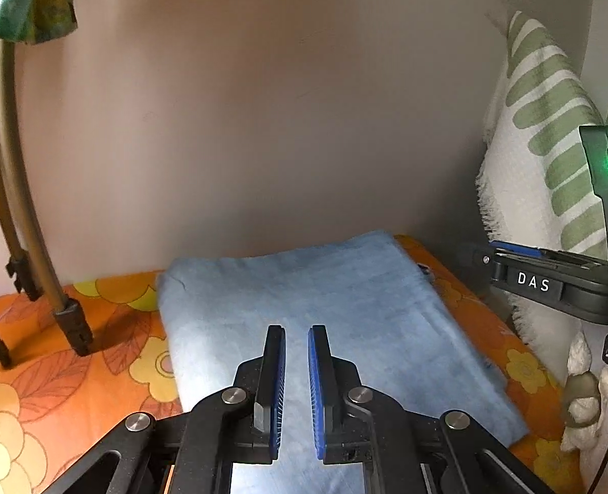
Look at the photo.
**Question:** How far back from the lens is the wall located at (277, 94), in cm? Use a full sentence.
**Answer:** In this image, the depth of the wall located at (277, 94) is roughly 23.6 cm.

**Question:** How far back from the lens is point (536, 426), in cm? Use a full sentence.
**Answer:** Along the camera's viewing axis, point (536, 426) is 19.8 cm out.

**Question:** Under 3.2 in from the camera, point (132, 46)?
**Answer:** No

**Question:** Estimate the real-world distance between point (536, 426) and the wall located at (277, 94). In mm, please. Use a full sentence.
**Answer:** Point (536, 426) and the wall located at (277, 94) sit about 382 mm from each other.

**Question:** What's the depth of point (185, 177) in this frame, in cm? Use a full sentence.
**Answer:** Point (185, 177) lies at roughly 24.2 cm from the camera.

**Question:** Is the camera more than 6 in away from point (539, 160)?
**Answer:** Yes

